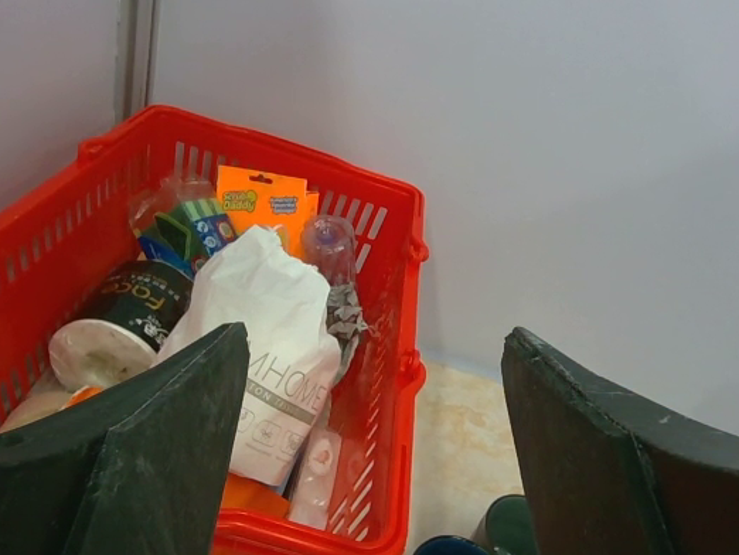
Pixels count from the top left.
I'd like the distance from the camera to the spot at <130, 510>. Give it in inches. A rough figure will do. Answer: Roughly 3 inches.
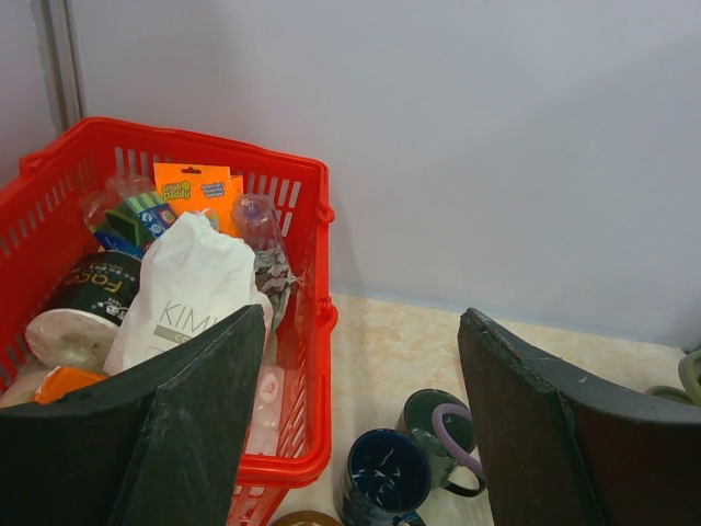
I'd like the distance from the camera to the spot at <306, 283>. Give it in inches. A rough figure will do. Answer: Roughly 19 inches.
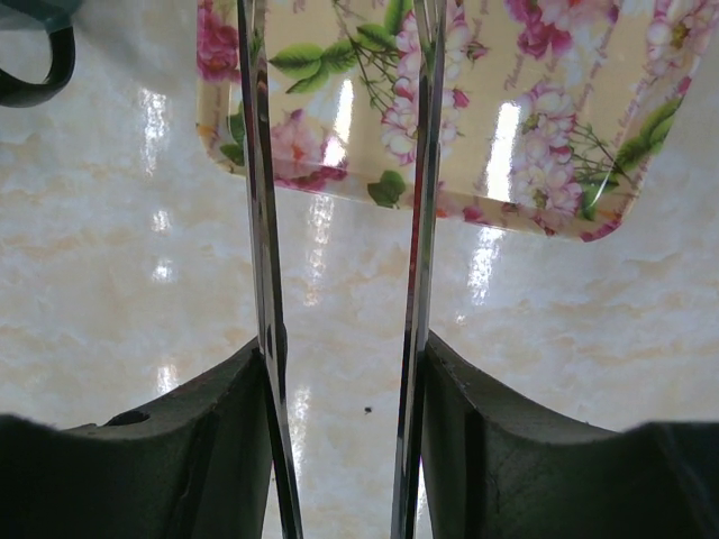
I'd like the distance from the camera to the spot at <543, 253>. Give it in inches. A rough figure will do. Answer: Roughly 9 inches.
